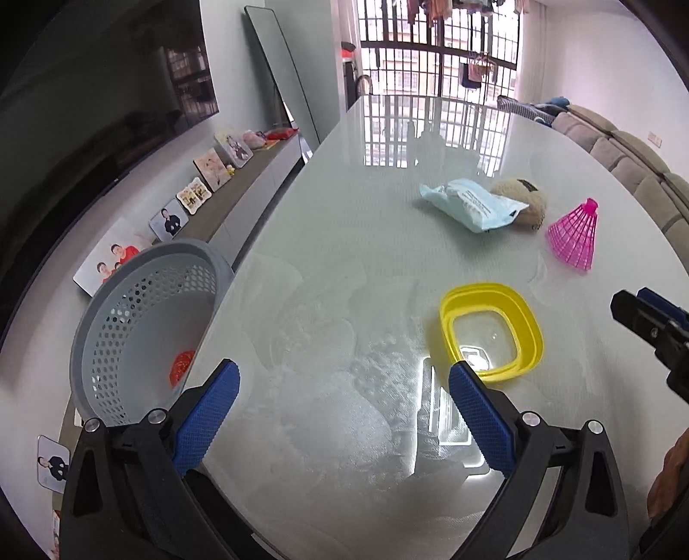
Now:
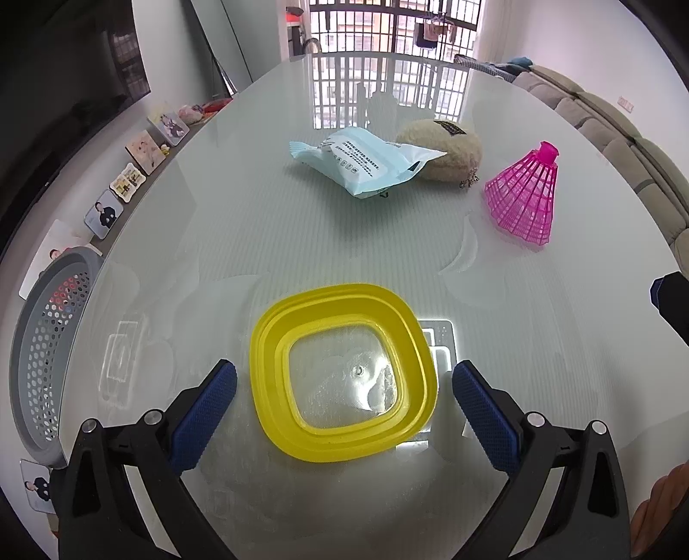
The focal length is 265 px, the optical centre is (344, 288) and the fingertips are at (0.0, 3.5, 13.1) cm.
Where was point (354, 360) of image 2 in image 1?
[489, 333]
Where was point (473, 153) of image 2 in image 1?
[542, 205]
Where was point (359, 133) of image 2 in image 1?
[472, 185]
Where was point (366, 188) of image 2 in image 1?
[487, 226]
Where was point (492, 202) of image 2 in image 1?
[554, 240]
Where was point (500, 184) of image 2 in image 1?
[559, 227]
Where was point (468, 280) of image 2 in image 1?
[544, 290]
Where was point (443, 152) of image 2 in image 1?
[526, 204]
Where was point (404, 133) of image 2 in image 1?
[497, 187]
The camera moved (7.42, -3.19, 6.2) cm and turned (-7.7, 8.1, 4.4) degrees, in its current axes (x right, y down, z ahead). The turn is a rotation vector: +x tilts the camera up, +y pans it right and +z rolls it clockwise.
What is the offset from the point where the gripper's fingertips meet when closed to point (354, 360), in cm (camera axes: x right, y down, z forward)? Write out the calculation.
Match in image 1: (489, 333)
Lens distortion: too large to triangulate
Depth: about 11.8 cm
Right of the camera = (x - centre x) * depth / focal length = (354 - 344) * 11.8 / 265 = 0.4 cm
Down from the camera = (y - centre y) * depth / focal length = (360 - 288) * 11.8 / 265 = 3.2 cm
Offset = (right, down, depth) - fingertips = (0.4, 3.2, 11.8) - (0.0, 3.5, 13.1) = (0.4, -0.3, -1.3) cm
If I closed now, would that point be between the fingertips? yes
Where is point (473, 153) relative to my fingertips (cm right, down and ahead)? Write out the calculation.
Match in image 1: (542, 205)
Lens distortion: too large to triangulate
Depth: about 15.9 cm
Right of the camera: about 9.4 cm
Down from the camera: about -9.9 cm
Offset = (right, down, depth) - fingertips = (9.4, -9.9, 15.9) - (0.0, 3.5, 13.1) = (9.4, -13.4, 2.8) cm
If I closed now, would that point be between the fingertips? no
